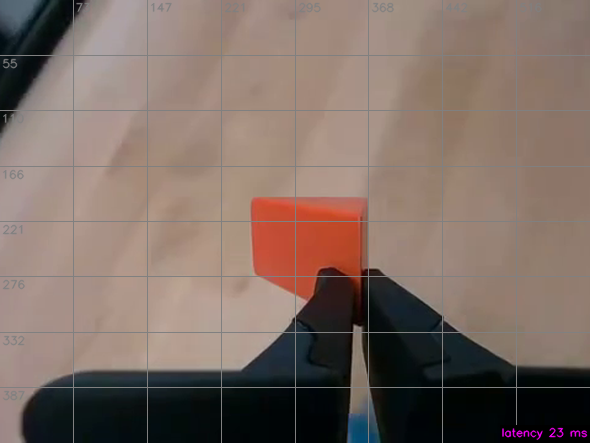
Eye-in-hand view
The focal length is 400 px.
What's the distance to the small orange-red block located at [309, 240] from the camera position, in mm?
112 millimeters.

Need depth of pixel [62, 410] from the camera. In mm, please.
37 millimeters.

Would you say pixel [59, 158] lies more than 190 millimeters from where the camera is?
Yep.

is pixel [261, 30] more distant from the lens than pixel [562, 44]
Yep.

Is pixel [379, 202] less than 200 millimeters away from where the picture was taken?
Nope.

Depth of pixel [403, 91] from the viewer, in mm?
273 millimeters.

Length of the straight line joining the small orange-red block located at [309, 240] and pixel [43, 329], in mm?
242 millimeters.

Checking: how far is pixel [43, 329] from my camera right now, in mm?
269 millimeters.

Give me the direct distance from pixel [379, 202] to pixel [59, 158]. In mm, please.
246 millimeters.

